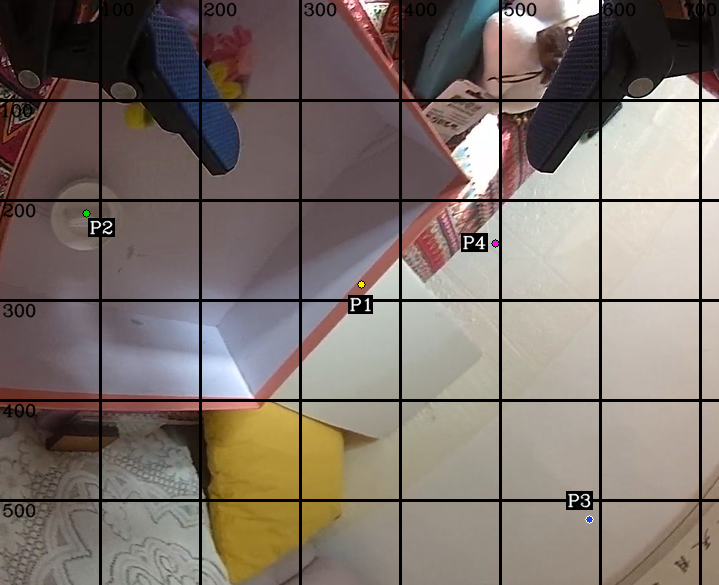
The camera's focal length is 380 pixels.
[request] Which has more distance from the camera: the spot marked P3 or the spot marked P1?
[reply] The spot marked P3.
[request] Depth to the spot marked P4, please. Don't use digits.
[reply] Eighty-four centimetres.
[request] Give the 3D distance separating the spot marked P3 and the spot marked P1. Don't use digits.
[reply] Seventy-four centimetres.
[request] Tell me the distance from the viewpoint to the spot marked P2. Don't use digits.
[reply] Twenty-five centimetres.
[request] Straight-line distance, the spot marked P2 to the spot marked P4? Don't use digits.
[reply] Eighty centimetres.
